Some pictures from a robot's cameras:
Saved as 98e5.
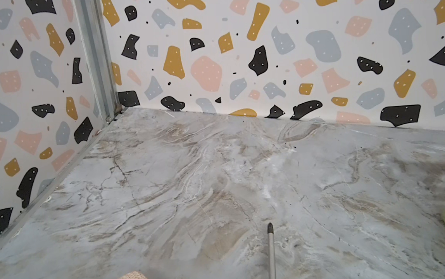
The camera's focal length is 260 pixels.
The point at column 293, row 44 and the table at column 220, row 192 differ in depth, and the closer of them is the table at column 220, row 192.
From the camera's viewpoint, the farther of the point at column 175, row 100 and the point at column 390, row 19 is the point at column 175, row 100.
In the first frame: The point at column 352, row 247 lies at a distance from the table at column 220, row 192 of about 14.0 cm.
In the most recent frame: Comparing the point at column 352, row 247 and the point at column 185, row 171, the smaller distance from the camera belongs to the point at column 352, row 247.
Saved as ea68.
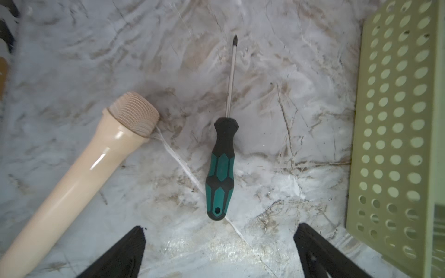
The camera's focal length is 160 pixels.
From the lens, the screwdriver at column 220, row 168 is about 16.8 cm away.
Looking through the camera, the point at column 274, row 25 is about 21.2 cm away.
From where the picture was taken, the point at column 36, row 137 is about 18.8 cm away.
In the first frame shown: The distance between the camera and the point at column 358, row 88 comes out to 47.3 cm.
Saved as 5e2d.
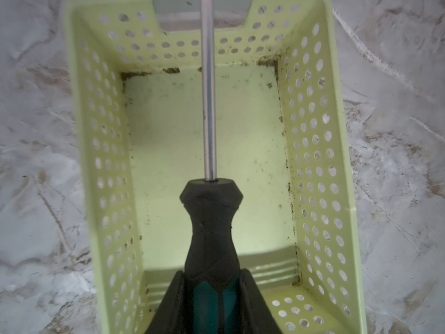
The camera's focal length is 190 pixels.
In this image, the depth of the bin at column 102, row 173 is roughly 14.7 cm.
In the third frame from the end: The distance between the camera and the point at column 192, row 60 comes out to 47.2 cm.
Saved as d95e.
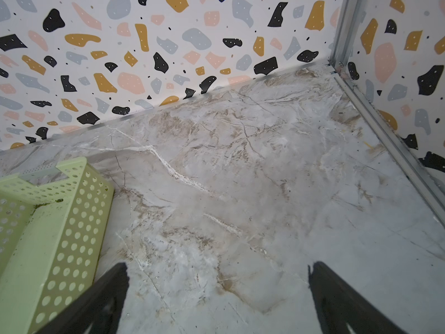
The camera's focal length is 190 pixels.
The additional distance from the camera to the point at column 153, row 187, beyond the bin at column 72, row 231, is 9.3 cm.
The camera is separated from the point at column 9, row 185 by 33.9 cm.
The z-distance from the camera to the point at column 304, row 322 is 21.4 cm.
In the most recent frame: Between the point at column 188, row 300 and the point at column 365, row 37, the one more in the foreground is the point at column 188, row 300.
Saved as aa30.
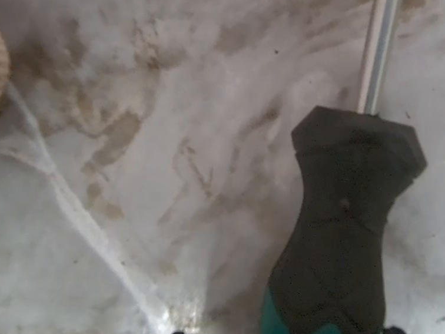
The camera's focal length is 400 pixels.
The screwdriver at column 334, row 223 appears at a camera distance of 8.1 cm.
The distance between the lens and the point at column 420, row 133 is 9.4 cm.
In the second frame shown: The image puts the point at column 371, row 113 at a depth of 18.4 cm.
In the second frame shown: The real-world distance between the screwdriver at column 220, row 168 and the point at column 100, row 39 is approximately 21.8 cm.
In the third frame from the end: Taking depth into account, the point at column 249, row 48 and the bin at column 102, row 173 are 18.3 cm apart.
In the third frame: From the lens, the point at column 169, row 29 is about 16.4 cm away.
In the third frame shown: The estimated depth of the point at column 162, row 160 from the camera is 21.2 cm.
